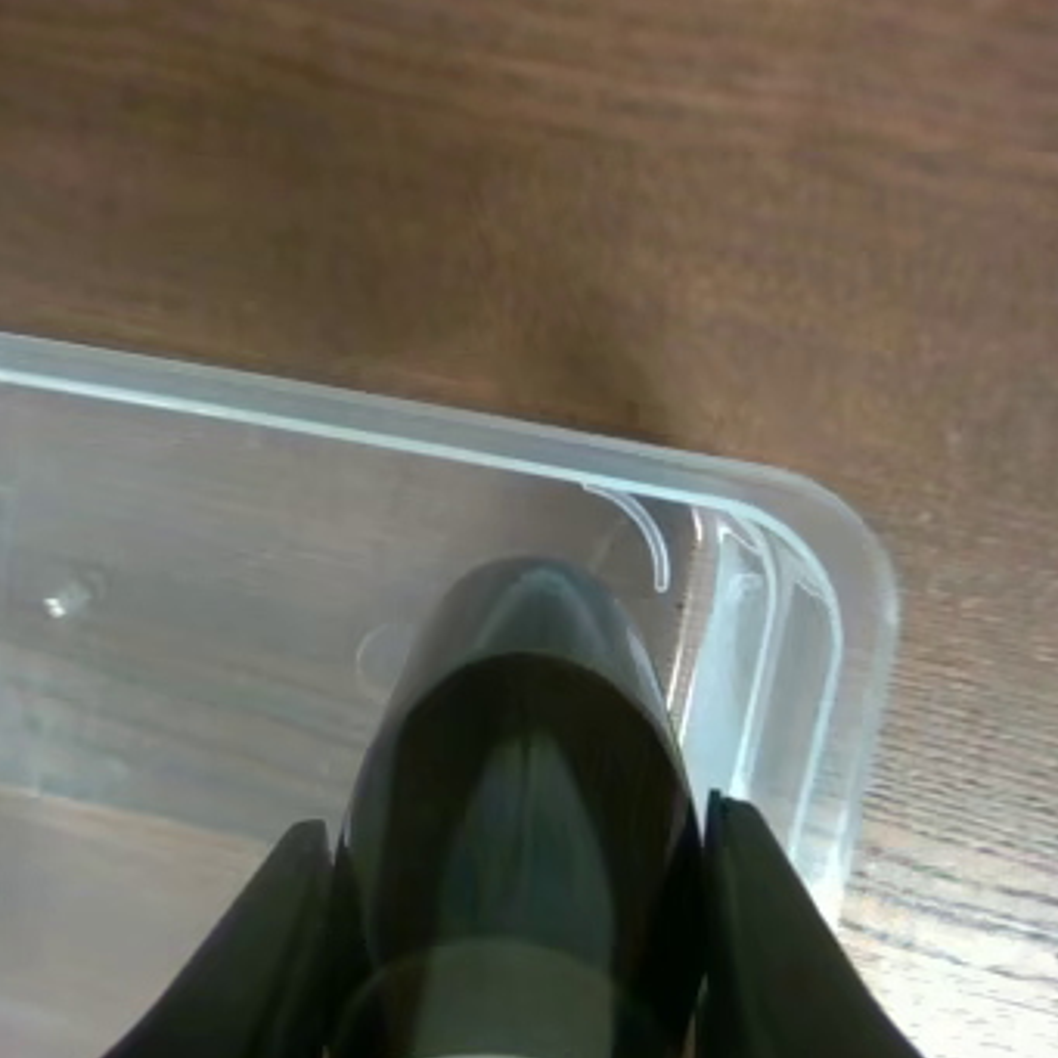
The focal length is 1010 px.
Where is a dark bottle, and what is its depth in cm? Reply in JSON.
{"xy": [516, 904], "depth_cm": 7.3}
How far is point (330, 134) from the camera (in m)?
0.225
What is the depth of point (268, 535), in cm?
24.1
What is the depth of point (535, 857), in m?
0.077
